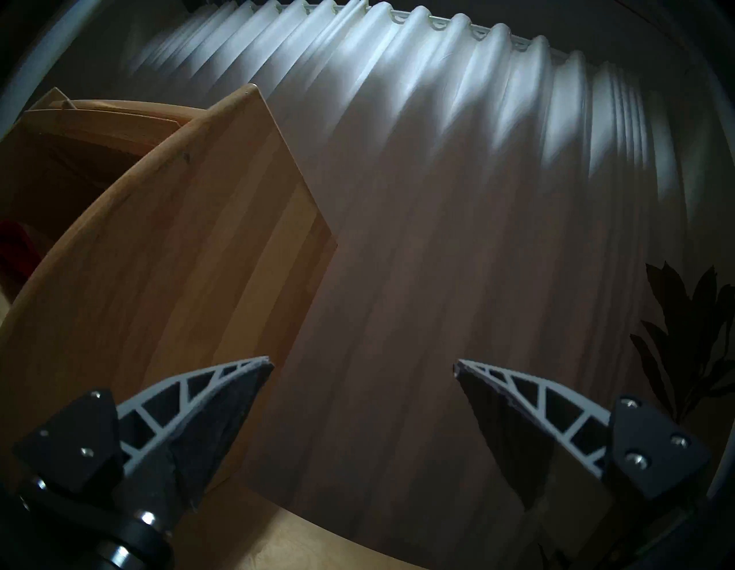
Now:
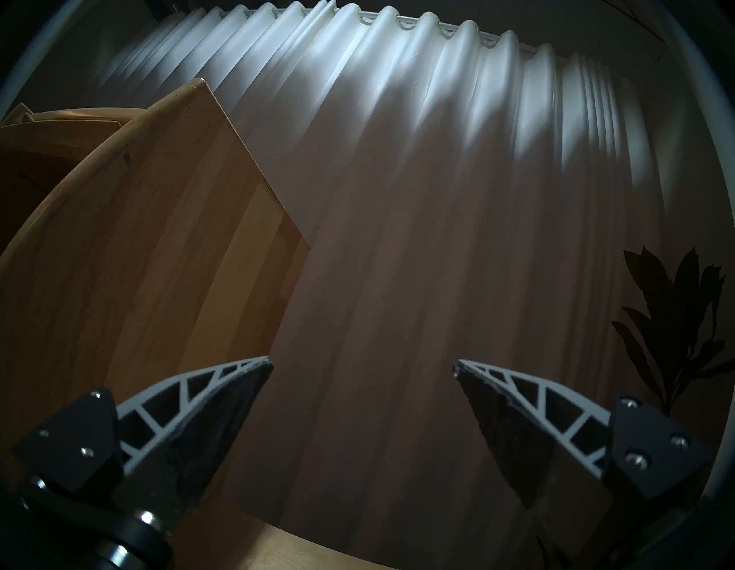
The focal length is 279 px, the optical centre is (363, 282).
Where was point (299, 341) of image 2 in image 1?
[318, 334]
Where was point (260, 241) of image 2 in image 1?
[295, 238]
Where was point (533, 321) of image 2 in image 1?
[551, 330]
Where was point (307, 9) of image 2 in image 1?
[339, 6]
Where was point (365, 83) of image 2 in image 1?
[395, 82]
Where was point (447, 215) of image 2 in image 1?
[471, 218]
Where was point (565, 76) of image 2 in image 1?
[595, 84]
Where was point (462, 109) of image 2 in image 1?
[491, 112]
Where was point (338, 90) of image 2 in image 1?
[368, 88]
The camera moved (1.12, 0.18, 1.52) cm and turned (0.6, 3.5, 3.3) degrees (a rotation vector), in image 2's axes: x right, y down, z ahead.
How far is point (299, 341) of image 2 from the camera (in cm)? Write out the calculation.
Match in image 1: (318, 334)
Lens distortion: small
With the camera's turn undone = (318, 334) rotated by (-0.6, -3.5, -3.3) degrees = (303, 341)
Parallax in x = 303 − 299 = 4 px, too small to triangulate
Estimated depth ≈ 92.7 cm
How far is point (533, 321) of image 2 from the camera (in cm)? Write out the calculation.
Match in image 1: (551, 330)
Lens distortion: too large to triangulate
Estimated depth ≈ 89.1 cm
